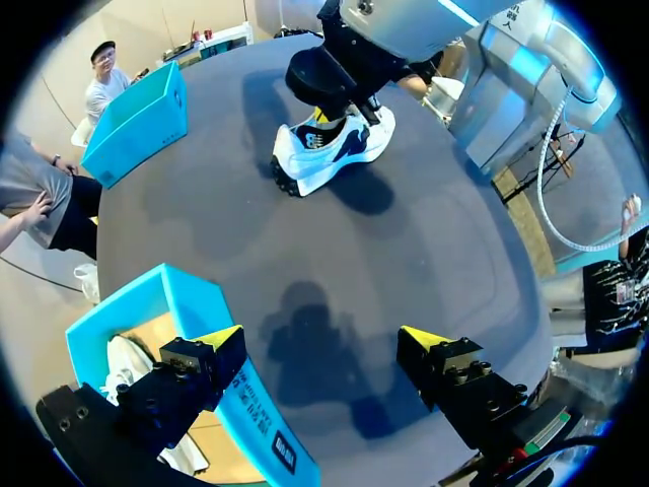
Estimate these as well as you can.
How much more depth does point (457, 220) have than point (313, 375)?
[A] 6.4 inches
[B] 2.1 inches
[C] 3.7 inches
[D] 1.2 inches
[C] 3.7 inches
How far is point (497, 298) from me, looking through this camera?
[A] 12.7 inches
[B] 18.2 inches
[C] 8.8 inches
[D] 26.1 inches
[A] 12.7 inches
At what distance from the camera does the sneaker @ (330, 147) appear?
[A] 17.0 inches
[B] 11.9 inches
[B] 11.9 inches
